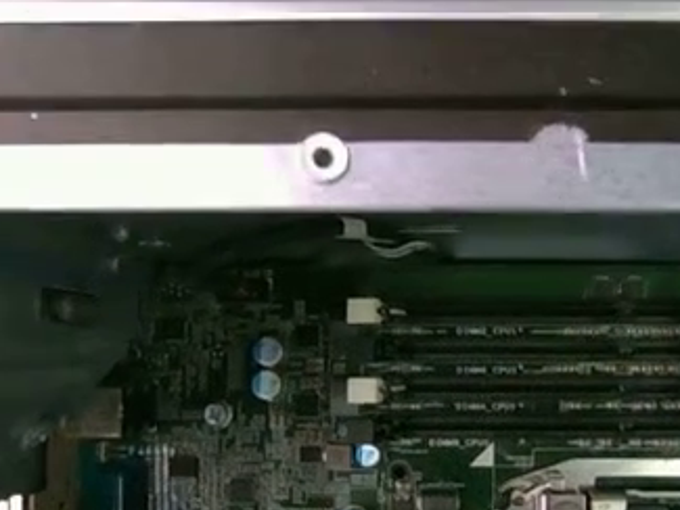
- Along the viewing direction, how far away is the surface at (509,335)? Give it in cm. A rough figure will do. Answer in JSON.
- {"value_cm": 22}
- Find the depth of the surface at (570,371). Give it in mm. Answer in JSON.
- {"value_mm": 219}
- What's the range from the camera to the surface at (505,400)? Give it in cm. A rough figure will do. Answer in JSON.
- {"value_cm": 22}
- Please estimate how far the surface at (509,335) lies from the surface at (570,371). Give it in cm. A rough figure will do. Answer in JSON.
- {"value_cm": 2}
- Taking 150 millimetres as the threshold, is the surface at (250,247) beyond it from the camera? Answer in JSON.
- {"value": true}
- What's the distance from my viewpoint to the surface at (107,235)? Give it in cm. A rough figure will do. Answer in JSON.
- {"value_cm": 16}
